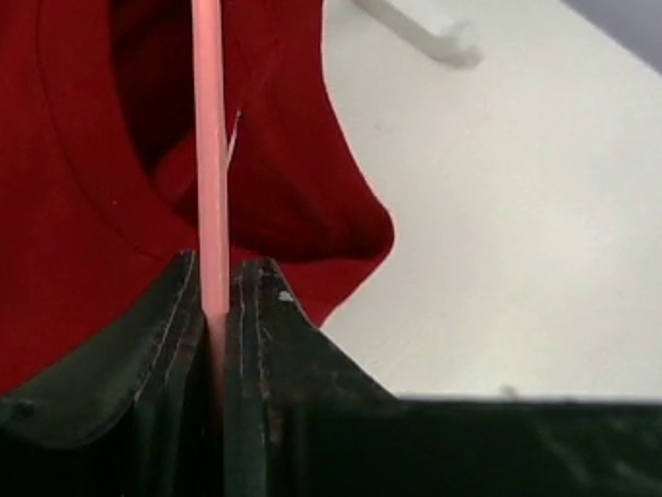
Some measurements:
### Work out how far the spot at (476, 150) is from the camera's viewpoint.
0.541 m

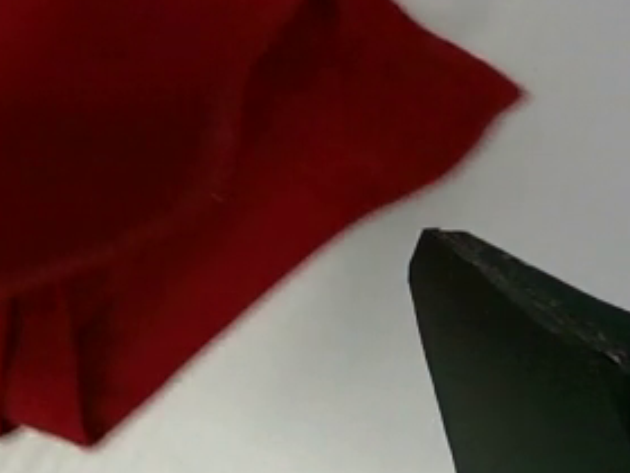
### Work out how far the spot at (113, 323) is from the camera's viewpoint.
0.213 m

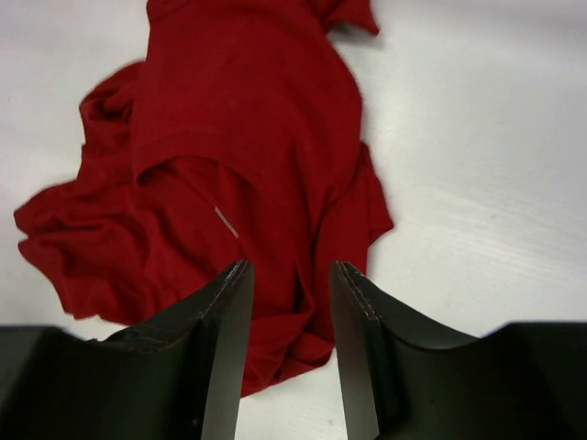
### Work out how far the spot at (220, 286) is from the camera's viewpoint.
0.109 m

